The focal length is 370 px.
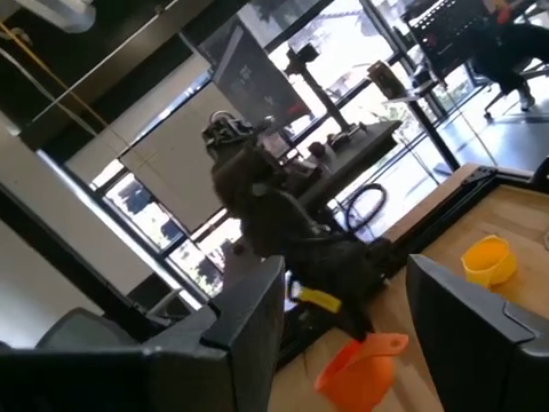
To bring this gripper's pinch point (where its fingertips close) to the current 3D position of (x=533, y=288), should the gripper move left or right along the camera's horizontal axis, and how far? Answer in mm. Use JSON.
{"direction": "right", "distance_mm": 329}

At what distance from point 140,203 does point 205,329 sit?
11.727ft

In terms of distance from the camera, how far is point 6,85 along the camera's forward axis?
319.6 cm

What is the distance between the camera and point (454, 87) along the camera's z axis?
325.8 centimetres

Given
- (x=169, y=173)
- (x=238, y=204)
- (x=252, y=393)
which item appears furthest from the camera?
(x=169, y=173)

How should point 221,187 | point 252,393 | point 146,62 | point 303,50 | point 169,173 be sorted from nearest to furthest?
point 252,393 < point 221,187 < point 303,50 < point 169,173 < point 146,62

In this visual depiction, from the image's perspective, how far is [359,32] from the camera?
331.5 centimetres

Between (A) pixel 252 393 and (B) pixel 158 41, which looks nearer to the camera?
(A) pixel 252 393

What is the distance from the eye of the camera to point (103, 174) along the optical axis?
3.381 meters

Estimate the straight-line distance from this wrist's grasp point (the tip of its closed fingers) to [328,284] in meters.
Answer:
0.289

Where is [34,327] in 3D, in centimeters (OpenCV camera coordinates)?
(-171.9, 88.1, 286.3)

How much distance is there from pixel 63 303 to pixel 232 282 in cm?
244.4

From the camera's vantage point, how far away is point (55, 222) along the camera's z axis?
325.5 cm

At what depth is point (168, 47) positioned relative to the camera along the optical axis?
3240mm

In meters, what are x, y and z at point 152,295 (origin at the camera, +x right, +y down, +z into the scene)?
(-1.067, 0.797, 3.417)

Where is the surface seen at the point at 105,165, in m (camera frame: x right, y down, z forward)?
(-1.442, -0.350, 3.370)

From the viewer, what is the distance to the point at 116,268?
335.5 centimetres

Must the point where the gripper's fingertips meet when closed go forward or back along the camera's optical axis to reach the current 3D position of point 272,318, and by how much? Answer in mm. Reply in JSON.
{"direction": "back", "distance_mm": 23}

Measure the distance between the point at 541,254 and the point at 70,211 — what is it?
344.9 cm

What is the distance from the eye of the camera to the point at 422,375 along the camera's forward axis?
492mm

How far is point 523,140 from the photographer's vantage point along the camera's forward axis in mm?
2490

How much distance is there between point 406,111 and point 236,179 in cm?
297.4

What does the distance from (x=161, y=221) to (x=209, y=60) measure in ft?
4.893

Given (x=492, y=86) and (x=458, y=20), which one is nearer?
(x=458, y=20)

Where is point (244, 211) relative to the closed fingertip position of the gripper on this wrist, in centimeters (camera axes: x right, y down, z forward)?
(-5.3, -1.3, 28.1)

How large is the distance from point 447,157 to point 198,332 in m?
3.011

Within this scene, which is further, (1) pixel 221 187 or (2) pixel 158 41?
(2) pixel 158 41
